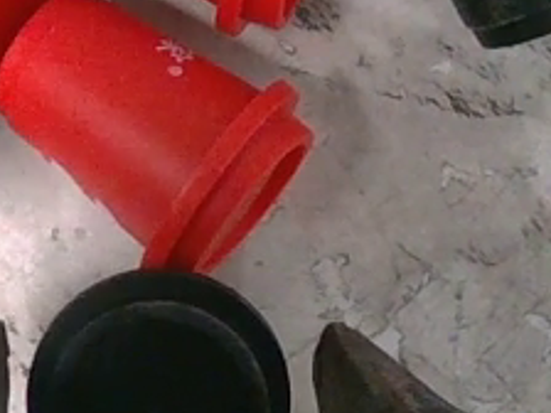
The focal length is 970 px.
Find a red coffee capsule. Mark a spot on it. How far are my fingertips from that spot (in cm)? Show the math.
Where the fingertips would meet: pixel (140, 356), depth ≈ 14.9 cm
Red coffee capsule: pixel (185, 148), depth ≈ 13.9 cm
Forward = object depth - fingertip depth = 13.9 - 14.9 = -1.0 cm
Right of the fingertips ≈ 0.7 cm
Down from the fingertips ≈ -3.1 cm
Distance = √(forward² + right² + down²) = √((-1.0)² + 0.7² + (-3.1)²) = 3.3 cm
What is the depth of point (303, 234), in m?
0.17
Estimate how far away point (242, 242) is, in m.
0.17
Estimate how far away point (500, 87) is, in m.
0.17
